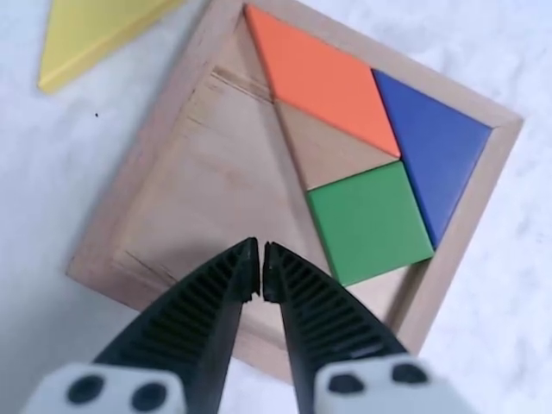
1. Is the green square at (373, 233) small enough across to fit a 0.6 inches opening?
(a) Yes (b) No
b
2. What's the length of the vector from the blue triangle at (442, 141) to the square wooden tray at (205, 180)?
(a) 23 inches (b) 6 inches (c) 3 inches (d) 12 inches
c
